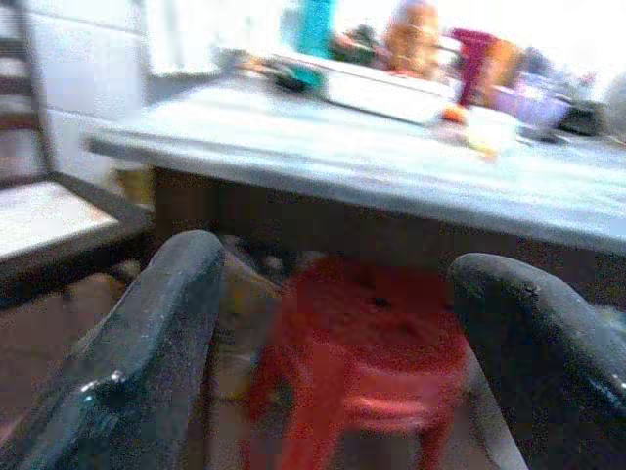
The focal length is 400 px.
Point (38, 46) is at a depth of 94.8 centimetres.
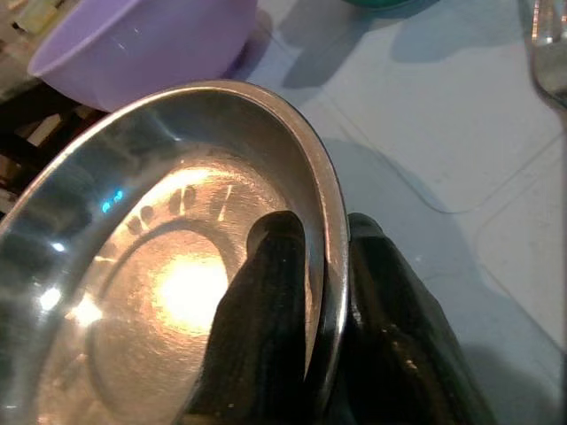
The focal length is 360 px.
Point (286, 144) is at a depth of 11.4 centimetres.
